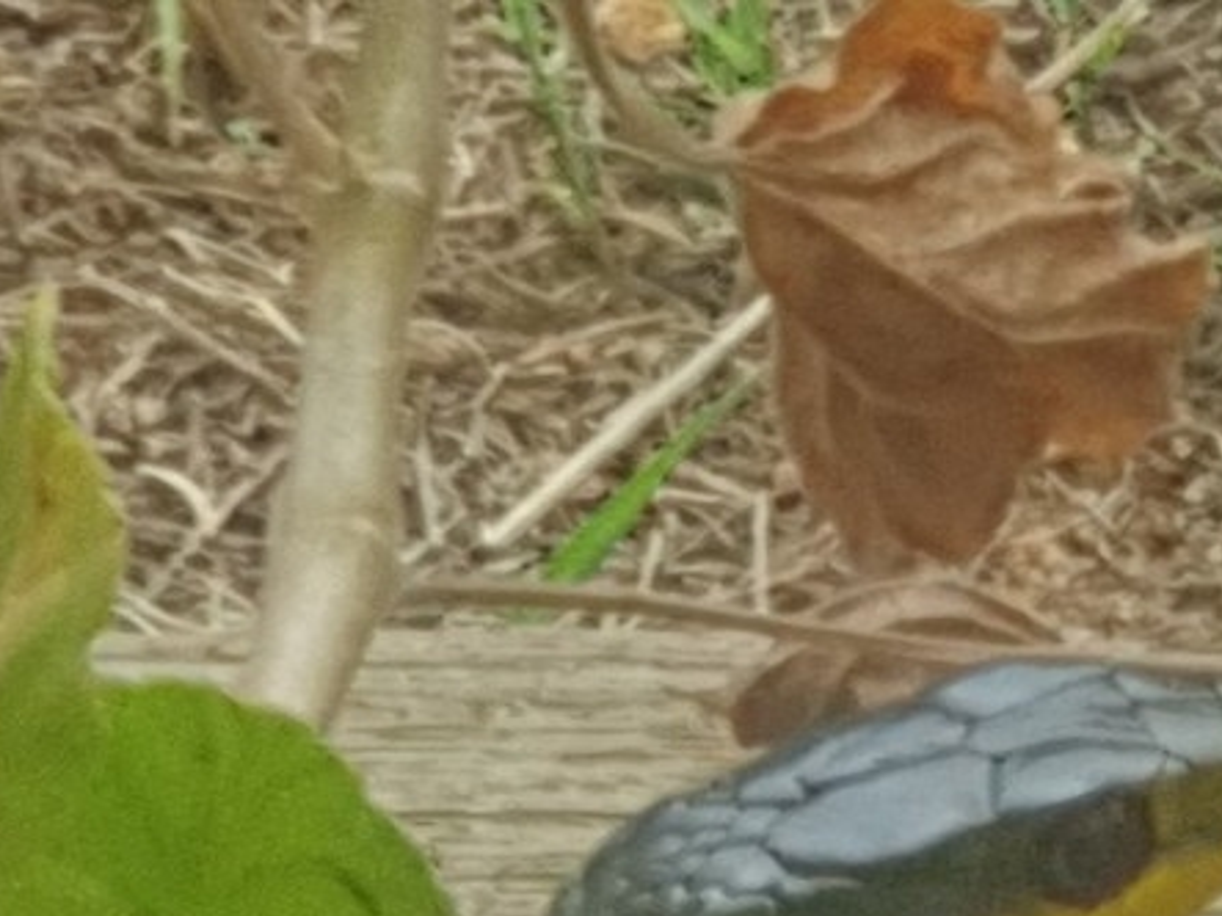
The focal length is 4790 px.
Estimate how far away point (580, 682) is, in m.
0.705
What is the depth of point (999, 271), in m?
0.571
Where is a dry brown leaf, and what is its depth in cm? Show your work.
Position in the image: (870, 666)
Opposite edges: (729, 715), (1019, 605)
Size in pixels = √((1019 − 729)² + (715 − 605)²) = 310 px
Actual size ≈ 3.6 cm
Depth = focal length × actual size / size in pixels = 4790 × 3.6 / 310 = 55.6 cm
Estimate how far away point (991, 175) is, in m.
0.571
